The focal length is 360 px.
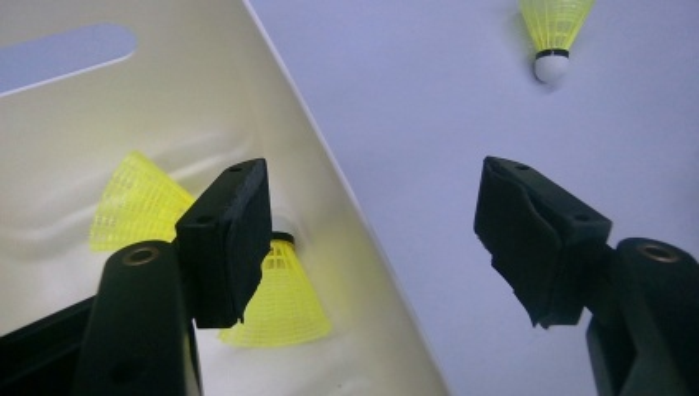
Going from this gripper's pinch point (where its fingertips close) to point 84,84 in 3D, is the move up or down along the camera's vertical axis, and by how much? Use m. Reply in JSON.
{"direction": "up", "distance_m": 0.055}

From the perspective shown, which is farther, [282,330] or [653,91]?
[653,91]

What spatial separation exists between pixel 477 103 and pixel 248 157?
0.20 meters

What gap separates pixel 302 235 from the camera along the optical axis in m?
0.25

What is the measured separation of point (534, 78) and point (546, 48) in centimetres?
2.7

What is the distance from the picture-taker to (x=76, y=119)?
8.02 inches

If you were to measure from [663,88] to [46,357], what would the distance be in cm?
48.3

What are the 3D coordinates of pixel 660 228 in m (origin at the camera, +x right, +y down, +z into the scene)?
(0.269, 0.026, 0.308)

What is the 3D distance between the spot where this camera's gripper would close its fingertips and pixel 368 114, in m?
0.20

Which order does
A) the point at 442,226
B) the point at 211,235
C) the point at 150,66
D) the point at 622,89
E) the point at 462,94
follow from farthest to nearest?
the point at 622,89 > the point at 462,94 > the point at 442,226 > the point at 150,66 > the point at 211,235

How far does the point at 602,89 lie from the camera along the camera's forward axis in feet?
1.11

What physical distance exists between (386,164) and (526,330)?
6.48 inches

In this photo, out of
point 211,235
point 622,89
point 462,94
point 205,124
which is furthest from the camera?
point 622,89

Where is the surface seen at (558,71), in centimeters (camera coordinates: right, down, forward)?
(18.2, -11.1, 31.1)

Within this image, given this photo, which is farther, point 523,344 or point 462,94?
point 462,94

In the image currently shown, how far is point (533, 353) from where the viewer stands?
0.26m

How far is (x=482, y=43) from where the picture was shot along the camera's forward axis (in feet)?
1.09

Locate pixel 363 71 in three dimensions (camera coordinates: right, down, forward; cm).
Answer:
(1.2, -10.7, 30.4)

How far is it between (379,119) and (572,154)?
0.576 ft

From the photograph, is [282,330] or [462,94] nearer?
[282,330]

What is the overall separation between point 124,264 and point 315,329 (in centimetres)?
17.7

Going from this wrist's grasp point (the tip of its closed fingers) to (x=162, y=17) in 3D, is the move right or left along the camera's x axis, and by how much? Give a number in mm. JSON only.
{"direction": "left", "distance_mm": 95}

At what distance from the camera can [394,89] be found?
304 mm

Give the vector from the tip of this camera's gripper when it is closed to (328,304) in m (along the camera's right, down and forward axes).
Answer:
(-0.019, 0.076, 0.133)

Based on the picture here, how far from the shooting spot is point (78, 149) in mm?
224

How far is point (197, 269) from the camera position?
0.247 feet

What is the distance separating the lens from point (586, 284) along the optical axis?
0.08 meters
